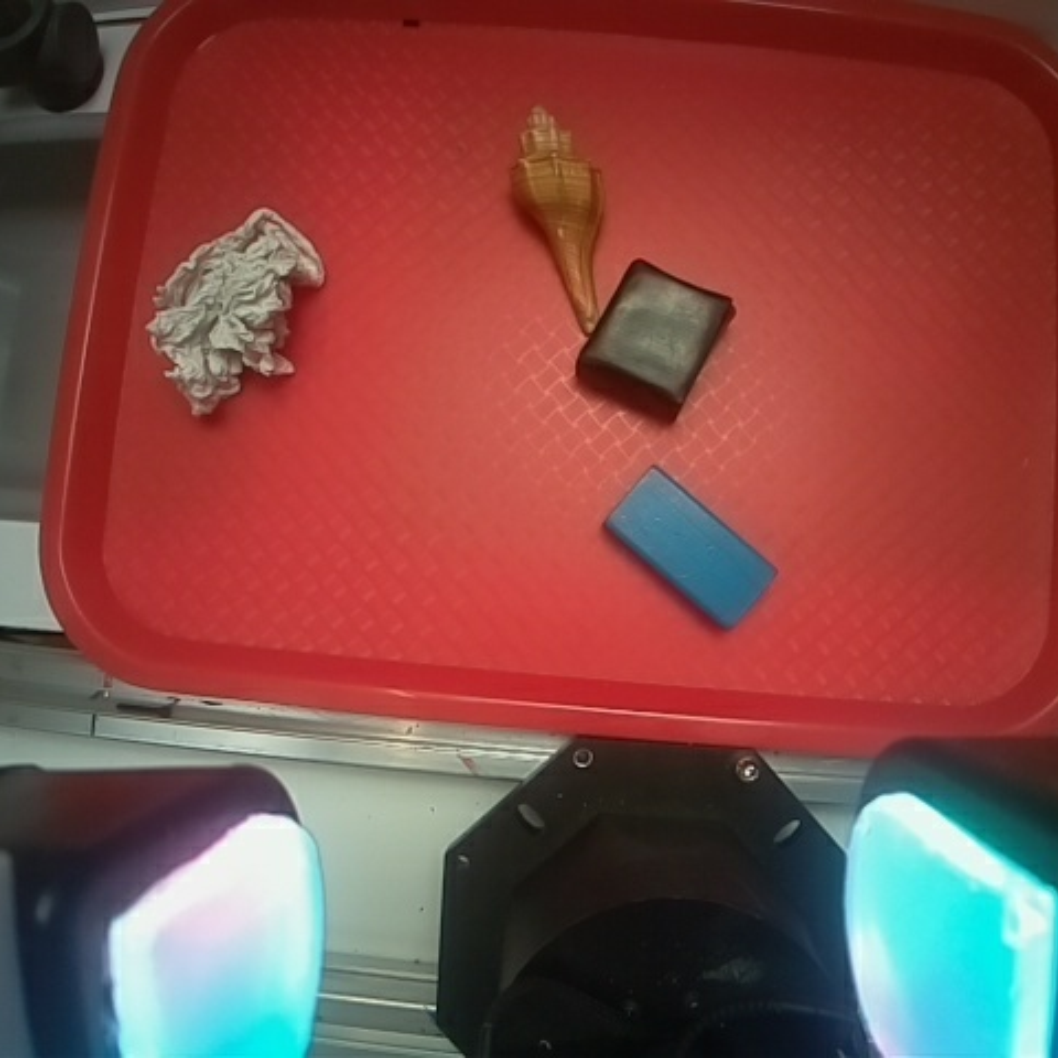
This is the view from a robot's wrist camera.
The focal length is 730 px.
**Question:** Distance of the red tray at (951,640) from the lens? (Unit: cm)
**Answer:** 28.5 centimetres

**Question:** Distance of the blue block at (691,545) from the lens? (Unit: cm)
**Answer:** 27.8 centimetres

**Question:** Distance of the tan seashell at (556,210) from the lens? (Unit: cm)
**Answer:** 28.4 centimetres

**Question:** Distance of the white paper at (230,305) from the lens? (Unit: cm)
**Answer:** 27.9 centimetres

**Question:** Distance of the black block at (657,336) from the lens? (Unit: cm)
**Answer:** 27.7 centimetres

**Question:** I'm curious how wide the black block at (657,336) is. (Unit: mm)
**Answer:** 43 millimetres

